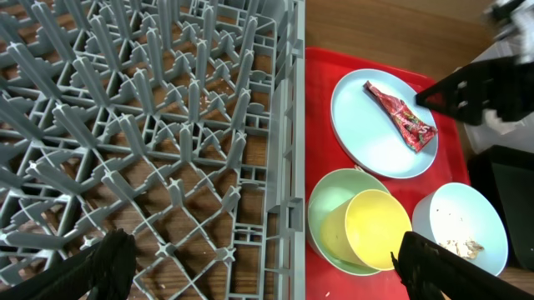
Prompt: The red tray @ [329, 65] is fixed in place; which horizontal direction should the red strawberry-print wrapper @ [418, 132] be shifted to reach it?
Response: left

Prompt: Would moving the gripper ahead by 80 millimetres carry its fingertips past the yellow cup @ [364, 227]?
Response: nope

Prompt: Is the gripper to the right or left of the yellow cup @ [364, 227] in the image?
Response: left

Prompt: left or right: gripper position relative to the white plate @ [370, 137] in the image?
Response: left

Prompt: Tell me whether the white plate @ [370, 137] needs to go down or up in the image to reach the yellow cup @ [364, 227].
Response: down

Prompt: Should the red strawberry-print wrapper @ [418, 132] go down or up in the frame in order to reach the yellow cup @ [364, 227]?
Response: down

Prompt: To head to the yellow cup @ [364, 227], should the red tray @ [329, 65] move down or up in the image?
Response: down

